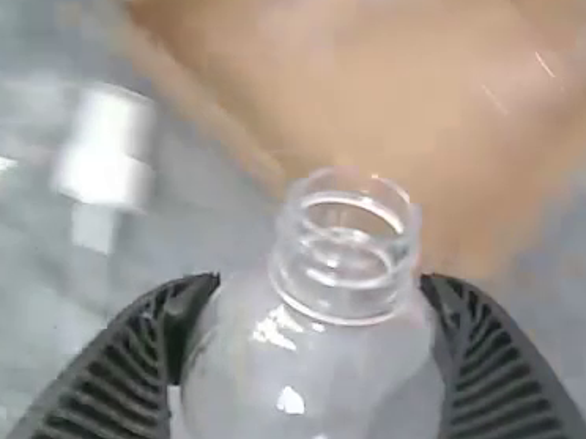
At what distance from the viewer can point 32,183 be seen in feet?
0.88

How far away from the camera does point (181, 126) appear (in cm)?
27.9

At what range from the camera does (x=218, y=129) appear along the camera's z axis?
28.3 cm

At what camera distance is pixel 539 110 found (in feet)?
1.06

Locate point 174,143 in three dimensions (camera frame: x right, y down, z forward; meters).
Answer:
(-0.046, -0.029, 0.277)

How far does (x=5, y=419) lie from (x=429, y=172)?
0.19 metres

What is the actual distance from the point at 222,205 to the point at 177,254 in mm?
25

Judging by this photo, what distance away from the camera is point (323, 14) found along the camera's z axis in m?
0.31

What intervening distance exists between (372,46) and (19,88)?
14.7cm

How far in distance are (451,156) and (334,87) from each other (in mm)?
61

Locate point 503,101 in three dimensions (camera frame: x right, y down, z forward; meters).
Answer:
(0.098, -0.055, 0.322)

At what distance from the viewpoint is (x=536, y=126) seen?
1.058 feet

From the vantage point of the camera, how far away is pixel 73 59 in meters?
0.27

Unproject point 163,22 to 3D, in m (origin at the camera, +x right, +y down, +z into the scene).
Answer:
(-0.053, -0.081, 0.294)

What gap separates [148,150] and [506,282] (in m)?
0.16

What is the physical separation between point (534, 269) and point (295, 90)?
131 mm

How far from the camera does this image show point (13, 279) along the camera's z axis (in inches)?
10.35

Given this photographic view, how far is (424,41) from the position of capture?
0.32 metres
